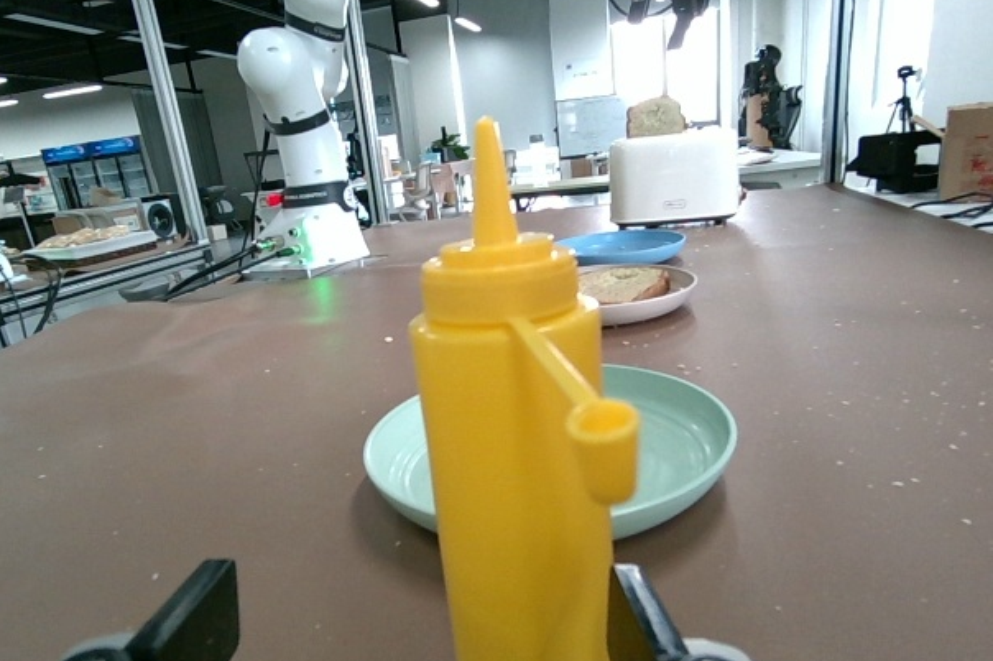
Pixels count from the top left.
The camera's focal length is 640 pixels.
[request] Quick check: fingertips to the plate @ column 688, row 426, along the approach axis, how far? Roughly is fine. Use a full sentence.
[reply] Along the gripper's pointing direction, the plate @ column 688, row 426 lies ahead of the fingertips by 20 cm.
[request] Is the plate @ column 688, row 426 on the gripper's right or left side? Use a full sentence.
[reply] Aligning the TCP with the plate @ column 688, row 426 requires a shift to the right.
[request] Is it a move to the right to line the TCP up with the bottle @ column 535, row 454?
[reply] Yep.
